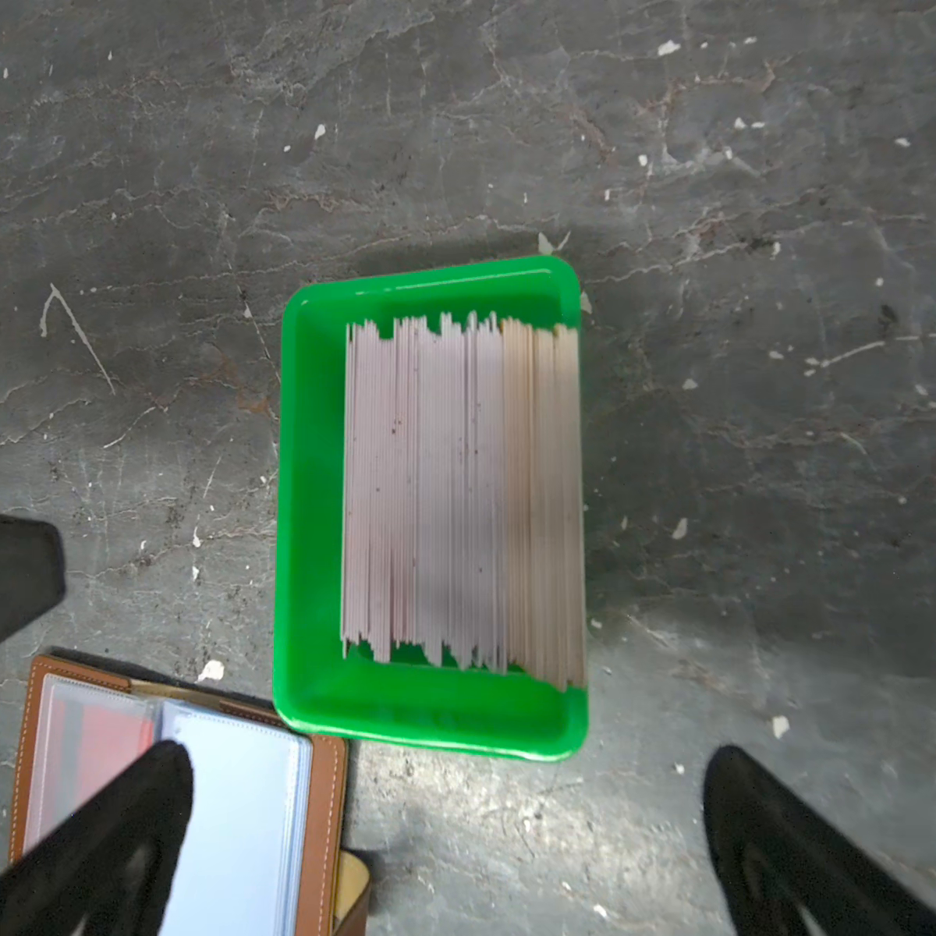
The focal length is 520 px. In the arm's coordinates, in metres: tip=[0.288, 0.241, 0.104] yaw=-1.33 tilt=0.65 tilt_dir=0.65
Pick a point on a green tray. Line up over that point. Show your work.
Green tray: pixel (416, 703)
Where the gripper would land: (520, 656)
Offset right in the picture ≈ -0.027 m
Offset up in the picture ≈ -0.009 m
Picture right, in the arm's axes = (cos(yaw), sin(yaw)) = (cos(-1.33), sin(-1.33)) = (0.238, -0.971)
Picture up, in the arm's axes = (-sin(yaw), cos(yaw)) = (0.971, 0.238)
Move = offset right × picture right + offset up × picture up = -0.027 × (0.238, -0.971) + (-0.009) × (0.971, 0.238) = (-0.015, 0.024) m
New position = tip + move = (0.288, 0.241) + (-0.015, 0.024) = (0.273, 0.265) m
Distance to move = √((-0.015)² + 0.024²) = 0.028 m
Lined up before moving (within 0.02 m)? 0.028 ≥ 0.02, so no
